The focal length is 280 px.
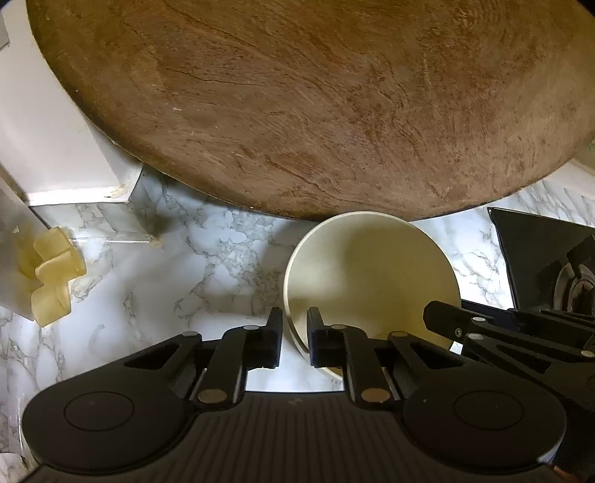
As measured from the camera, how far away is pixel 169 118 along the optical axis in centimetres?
12.3

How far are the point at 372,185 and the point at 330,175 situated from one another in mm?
33

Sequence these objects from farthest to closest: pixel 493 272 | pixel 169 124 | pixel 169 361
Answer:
1. pixel 493 272
2. pixel 169 124
3. pixel 169 361

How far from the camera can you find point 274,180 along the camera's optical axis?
17.9 cm

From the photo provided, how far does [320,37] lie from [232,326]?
0.610ft

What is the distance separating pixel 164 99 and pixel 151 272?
146 mm

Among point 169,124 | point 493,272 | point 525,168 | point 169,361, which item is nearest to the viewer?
point 169,361

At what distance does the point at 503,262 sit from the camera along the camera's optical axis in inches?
9.13

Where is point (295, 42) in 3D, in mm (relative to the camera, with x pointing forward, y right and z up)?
(93, 0, 85)

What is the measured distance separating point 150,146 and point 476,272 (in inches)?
11.26

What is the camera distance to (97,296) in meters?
0.194

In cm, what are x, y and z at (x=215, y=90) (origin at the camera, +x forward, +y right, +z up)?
(11.2, -3.7, 7.4)

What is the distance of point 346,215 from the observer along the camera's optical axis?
0.168 meters

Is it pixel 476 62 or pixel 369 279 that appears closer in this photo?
pixel 476 62

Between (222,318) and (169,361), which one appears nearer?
(169,361)

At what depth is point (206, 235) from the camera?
0.747 ft

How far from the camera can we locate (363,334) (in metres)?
0.097

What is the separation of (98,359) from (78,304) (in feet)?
0.180

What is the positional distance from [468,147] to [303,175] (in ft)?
0.372

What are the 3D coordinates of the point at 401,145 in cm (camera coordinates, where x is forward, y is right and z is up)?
(15.1, 6.5, 6.1)

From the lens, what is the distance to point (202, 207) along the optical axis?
0.789ft

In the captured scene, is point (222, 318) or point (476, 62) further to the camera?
point (222, 318)

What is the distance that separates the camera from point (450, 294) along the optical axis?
0.155m
